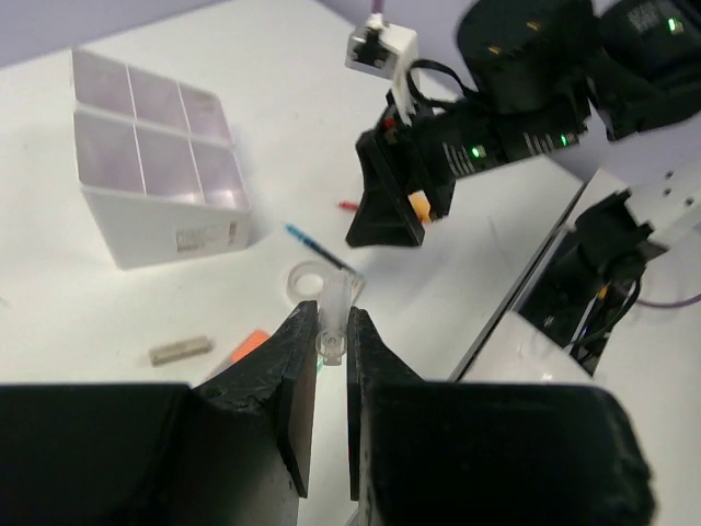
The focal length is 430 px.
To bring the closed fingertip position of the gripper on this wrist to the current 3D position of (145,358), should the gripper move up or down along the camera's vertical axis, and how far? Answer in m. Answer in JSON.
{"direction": "down", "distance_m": 0.072}

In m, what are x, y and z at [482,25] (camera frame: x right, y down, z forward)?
(0.076, -0.139, 0.246)

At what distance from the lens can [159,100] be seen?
18.12 inches

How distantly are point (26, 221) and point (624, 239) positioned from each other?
63.8 centimetres

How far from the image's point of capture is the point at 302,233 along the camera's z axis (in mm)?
531

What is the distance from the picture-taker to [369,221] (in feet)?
1.226

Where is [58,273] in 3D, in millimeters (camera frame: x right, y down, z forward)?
(-298, 7, 435)

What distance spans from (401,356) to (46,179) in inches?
17.86

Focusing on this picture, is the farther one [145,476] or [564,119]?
[564,119]

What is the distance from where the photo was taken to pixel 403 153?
0.326 metres

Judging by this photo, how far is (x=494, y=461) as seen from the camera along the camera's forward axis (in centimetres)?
3.0

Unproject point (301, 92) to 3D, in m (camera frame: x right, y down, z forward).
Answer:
(-0.077, -0.277, 0.681)

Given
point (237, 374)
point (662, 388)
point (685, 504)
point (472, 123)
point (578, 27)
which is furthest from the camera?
point (662, 388)

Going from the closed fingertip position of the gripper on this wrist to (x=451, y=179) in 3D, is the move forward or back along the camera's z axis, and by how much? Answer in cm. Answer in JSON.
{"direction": "forward", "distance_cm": 18.6}

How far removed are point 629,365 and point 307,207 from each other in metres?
0.460

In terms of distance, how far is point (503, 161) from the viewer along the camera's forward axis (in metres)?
0.313

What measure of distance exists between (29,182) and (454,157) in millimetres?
471

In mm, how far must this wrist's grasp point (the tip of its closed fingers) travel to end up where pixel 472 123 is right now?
213

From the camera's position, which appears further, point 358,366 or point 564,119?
point 564,119

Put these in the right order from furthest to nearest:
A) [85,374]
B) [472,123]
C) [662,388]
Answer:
[662,388]
[85,374]
[472,123]

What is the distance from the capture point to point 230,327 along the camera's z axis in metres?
0.448

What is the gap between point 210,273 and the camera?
1.559 ft

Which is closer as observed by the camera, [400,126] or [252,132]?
[400,126]

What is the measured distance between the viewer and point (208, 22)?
72.6cm

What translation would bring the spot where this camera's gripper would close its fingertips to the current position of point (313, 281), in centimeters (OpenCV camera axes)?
(-3.6, 0.0, 34.9)

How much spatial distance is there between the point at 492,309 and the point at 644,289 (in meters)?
0.263
